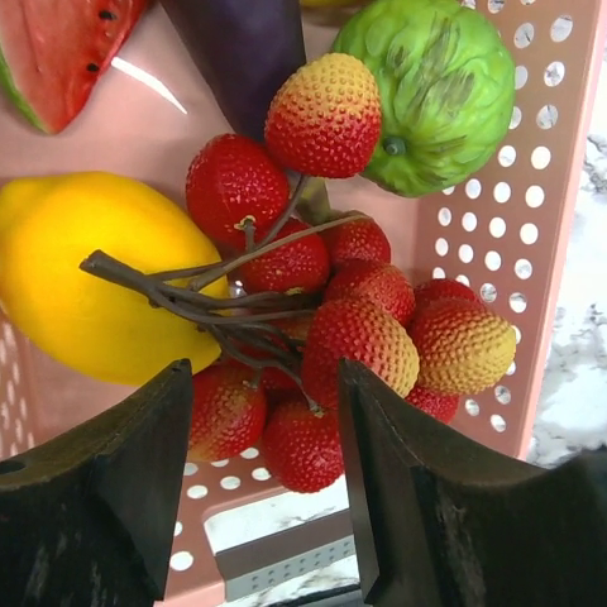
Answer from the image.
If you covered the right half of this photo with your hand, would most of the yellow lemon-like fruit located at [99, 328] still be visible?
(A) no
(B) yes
(B)
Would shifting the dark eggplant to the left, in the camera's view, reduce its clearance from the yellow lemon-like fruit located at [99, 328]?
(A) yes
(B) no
(A)
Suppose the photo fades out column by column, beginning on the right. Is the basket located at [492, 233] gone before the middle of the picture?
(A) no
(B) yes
(B)
